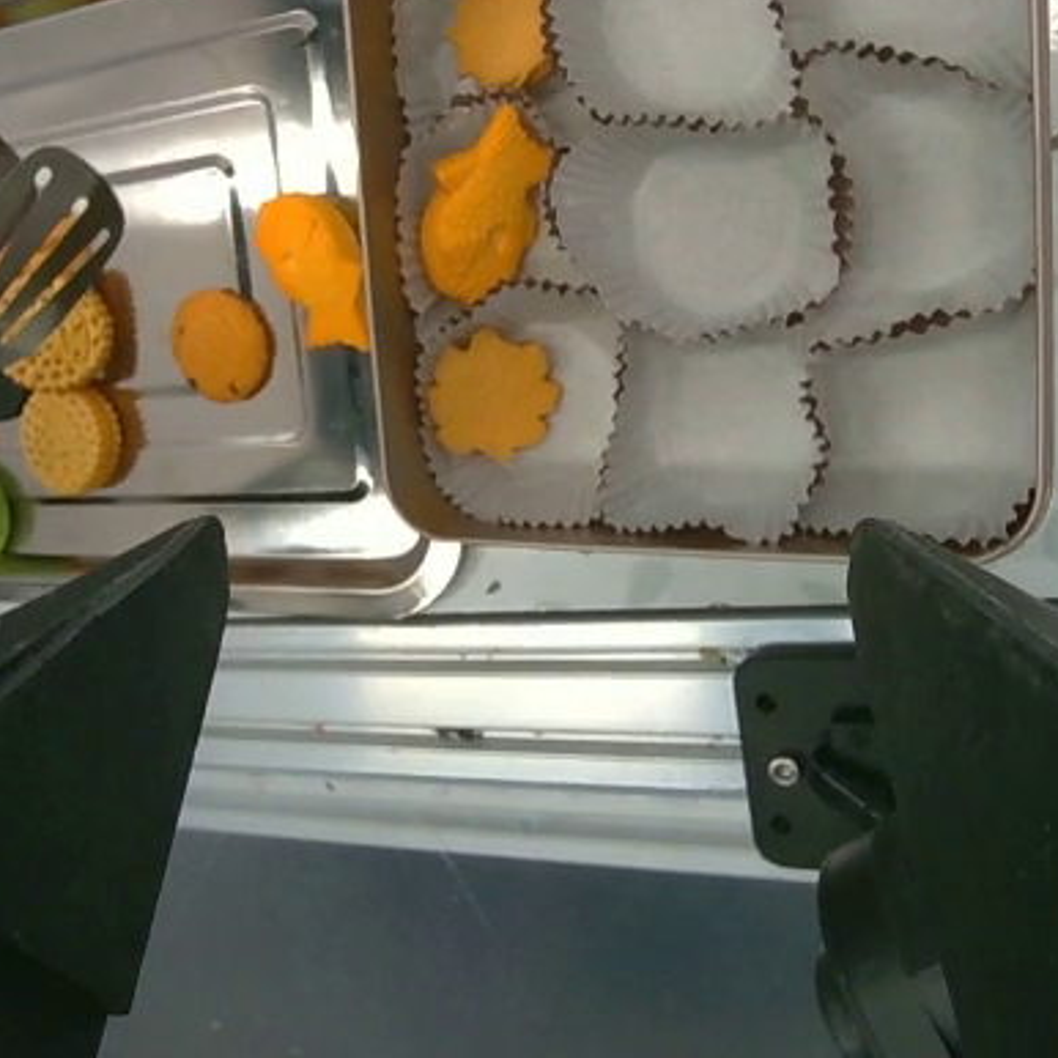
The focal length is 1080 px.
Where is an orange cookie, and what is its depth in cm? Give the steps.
Location: (223, 343)
Edges: (222, 289), (222, 401)
Size in the image = 401 − 289 = 112 px
Actual size ≈ 4.3 cm
Distance = focal length × actual size ÷ size in the image = 1080 × 4.3 ÷ 112 = 41.5 cm
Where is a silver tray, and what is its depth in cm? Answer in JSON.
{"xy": [174, 50], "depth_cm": 40.6}
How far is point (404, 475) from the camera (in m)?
0.34
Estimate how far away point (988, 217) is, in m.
0.29
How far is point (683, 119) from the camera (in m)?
0.30
